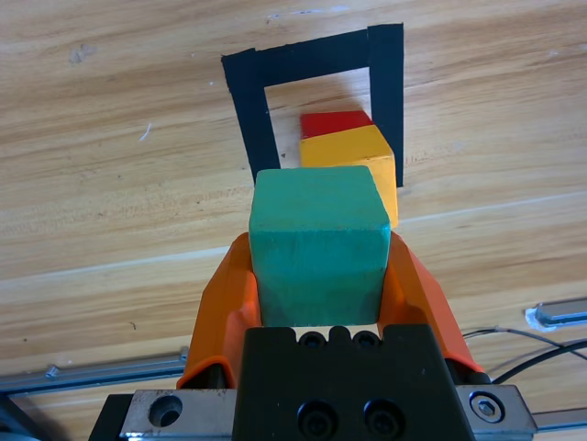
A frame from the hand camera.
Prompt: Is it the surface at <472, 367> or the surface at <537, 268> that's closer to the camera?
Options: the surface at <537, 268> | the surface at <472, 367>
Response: the surface at <472, 367>

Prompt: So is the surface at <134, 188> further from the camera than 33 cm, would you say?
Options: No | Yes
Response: No

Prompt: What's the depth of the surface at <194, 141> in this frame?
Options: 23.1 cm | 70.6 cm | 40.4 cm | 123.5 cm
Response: 23.1 cm

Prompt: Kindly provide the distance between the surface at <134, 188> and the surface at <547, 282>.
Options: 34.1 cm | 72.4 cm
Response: 34.1 cm

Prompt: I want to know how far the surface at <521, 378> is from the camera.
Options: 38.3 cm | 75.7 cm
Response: 38.3 cm

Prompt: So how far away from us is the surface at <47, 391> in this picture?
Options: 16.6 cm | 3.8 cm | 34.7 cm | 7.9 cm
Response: 34.7 cm

